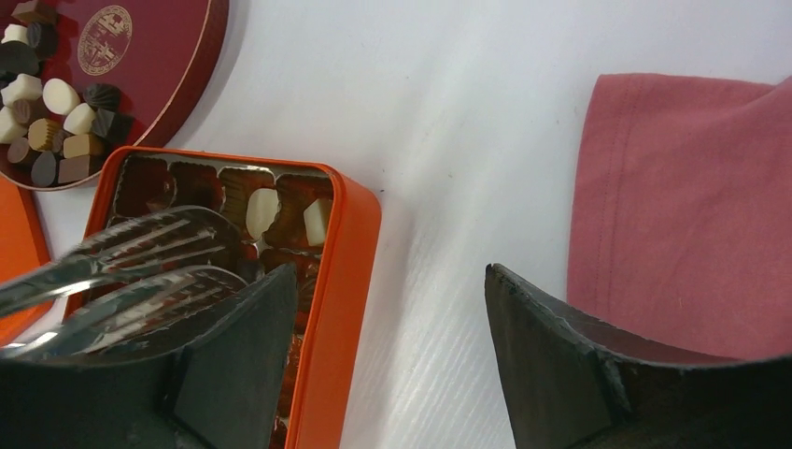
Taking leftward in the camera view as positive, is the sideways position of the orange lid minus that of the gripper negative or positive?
positive
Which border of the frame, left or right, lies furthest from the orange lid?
right
